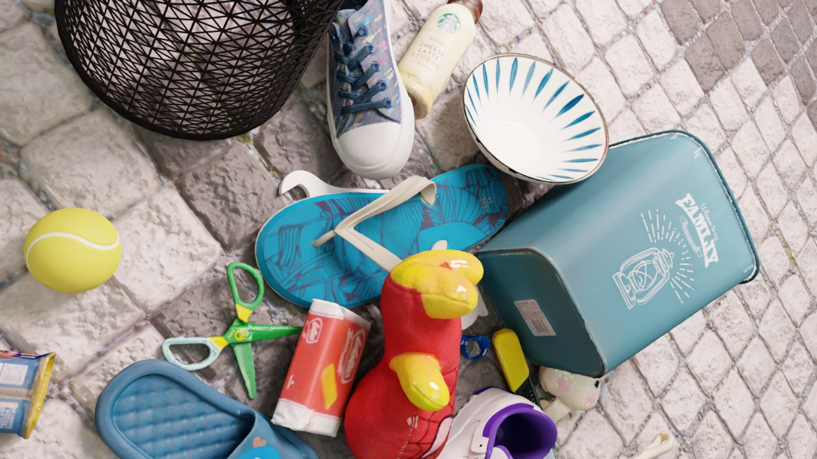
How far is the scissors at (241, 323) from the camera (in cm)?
51.9
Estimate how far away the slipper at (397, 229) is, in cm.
58.8
